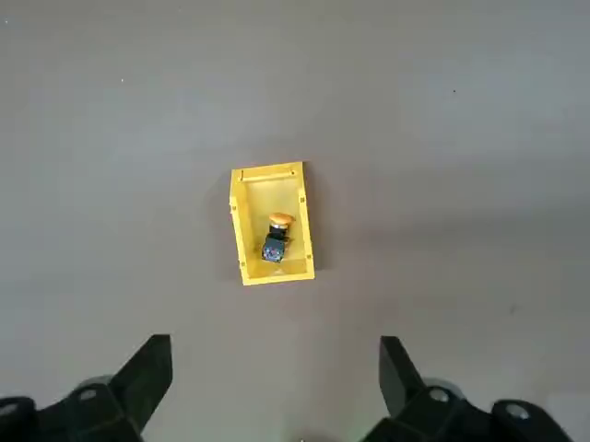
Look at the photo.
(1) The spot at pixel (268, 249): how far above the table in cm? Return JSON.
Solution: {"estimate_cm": 3.9}
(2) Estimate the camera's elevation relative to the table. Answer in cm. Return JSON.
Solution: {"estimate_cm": 60.3}
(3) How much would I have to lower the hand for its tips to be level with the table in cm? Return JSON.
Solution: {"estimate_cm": 46.1}
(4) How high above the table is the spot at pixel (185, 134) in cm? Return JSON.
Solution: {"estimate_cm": 0.0}
